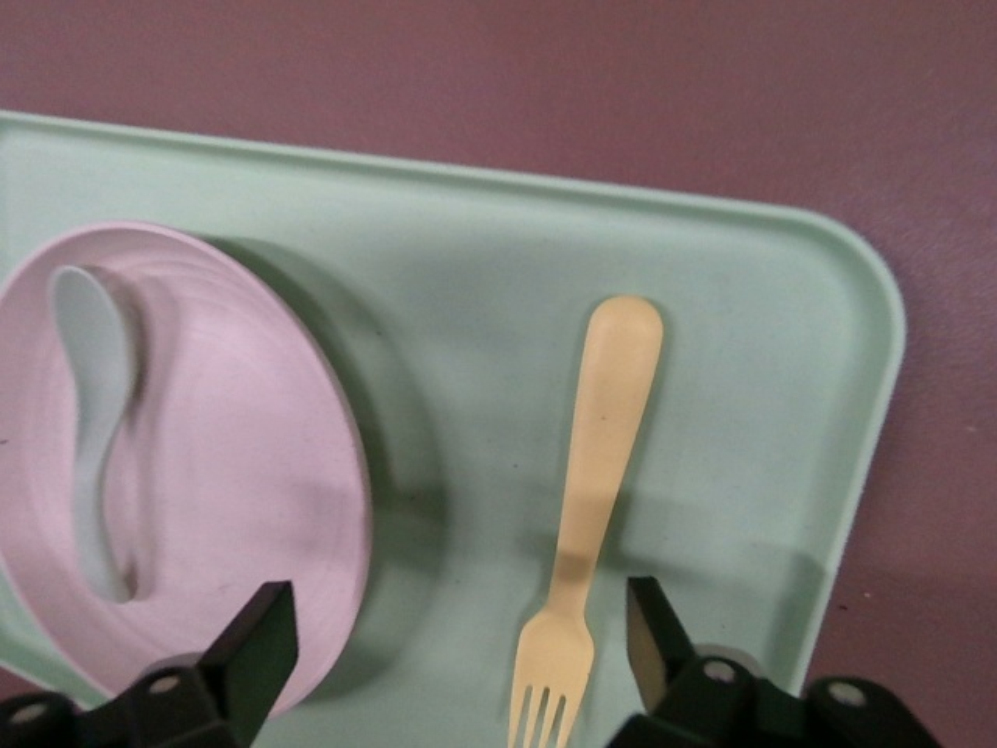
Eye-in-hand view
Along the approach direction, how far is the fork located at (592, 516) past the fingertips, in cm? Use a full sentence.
Only counting the approach direction, the fork located at (592, 516) is forward of the fingertip plane by 2.7 cm.

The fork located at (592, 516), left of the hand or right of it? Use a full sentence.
To center on the fork located at (592, 516), the arm must translate right.

